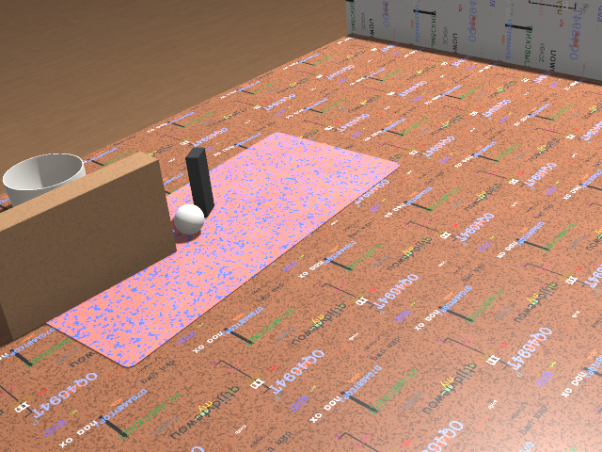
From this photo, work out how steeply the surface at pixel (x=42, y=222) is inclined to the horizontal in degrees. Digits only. 90
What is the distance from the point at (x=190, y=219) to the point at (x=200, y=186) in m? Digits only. 0.06
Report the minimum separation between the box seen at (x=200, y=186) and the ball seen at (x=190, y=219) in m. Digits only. 0.02
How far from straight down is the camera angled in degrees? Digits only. 59
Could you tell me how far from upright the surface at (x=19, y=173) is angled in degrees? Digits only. 2
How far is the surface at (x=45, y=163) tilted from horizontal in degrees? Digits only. 89
